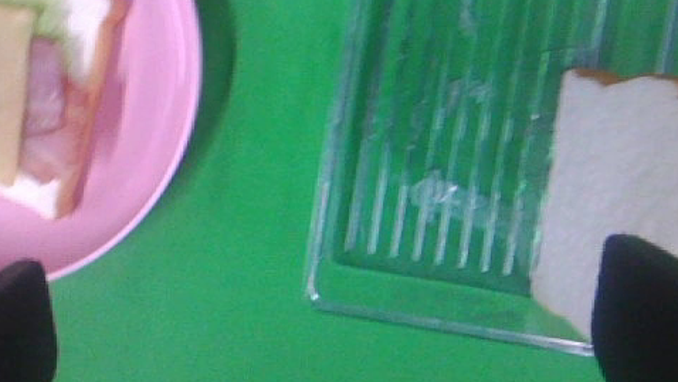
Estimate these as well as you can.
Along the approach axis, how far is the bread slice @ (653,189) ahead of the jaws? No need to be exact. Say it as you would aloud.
twelve centimetres
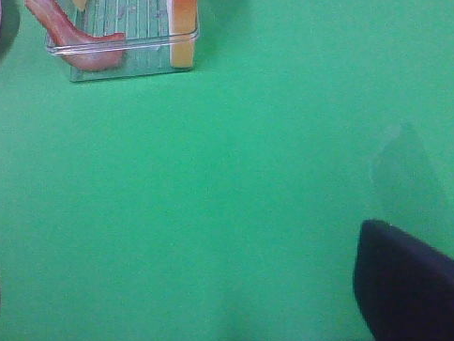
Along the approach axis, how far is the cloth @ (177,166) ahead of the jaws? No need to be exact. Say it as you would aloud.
twenty-four centimetres
